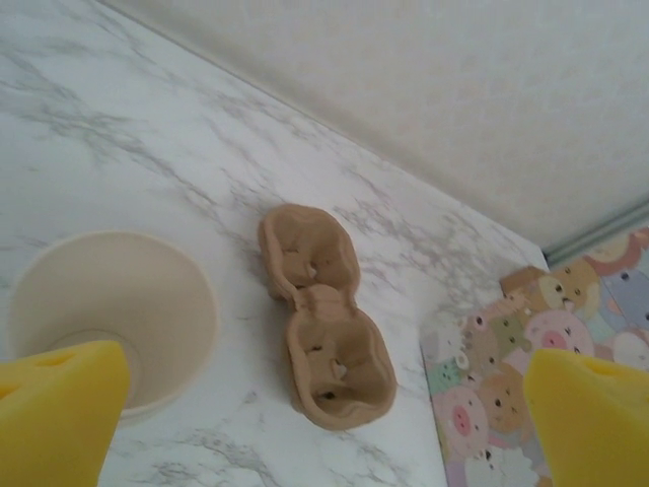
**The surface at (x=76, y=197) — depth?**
34.1 cm from the camera.

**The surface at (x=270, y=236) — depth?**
37.0 cm from the camera.

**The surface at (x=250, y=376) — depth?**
34.5 cm from the camera.

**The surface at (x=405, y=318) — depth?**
49.8 cm from the camera.

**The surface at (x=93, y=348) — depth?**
8.5 cm from the camera.

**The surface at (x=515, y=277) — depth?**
65.9 cm from the camera.

